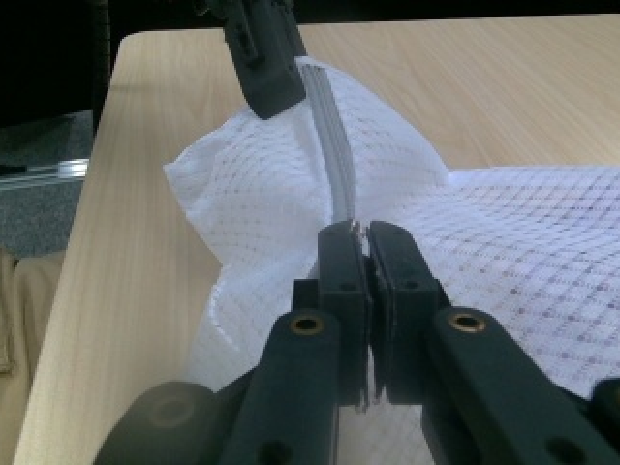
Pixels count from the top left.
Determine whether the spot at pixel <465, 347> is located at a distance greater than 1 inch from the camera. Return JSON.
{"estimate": true}
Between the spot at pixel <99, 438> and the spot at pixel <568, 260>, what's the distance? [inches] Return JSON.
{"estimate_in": 8.0}
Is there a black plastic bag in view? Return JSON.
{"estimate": false}
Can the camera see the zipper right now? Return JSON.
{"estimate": true}
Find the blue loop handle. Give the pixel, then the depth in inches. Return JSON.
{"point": null, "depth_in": null}
